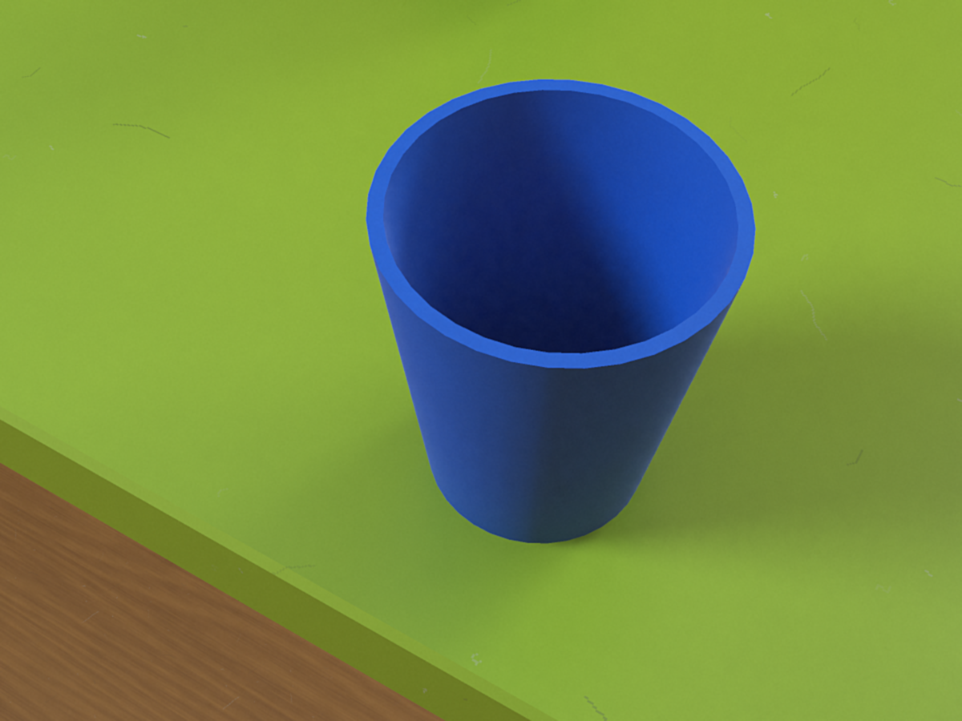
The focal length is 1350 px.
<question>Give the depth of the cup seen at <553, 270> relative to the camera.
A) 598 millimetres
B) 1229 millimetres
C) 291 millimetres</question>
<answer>C</answer>
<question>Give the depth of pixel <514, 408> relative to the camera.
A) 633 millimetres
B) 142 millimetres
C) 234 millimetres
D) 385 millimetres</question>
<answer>C</answer>
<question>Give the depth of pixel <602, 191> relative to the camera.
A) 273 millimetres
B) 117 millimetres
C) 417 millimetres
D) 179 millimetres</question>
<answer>A</answer>
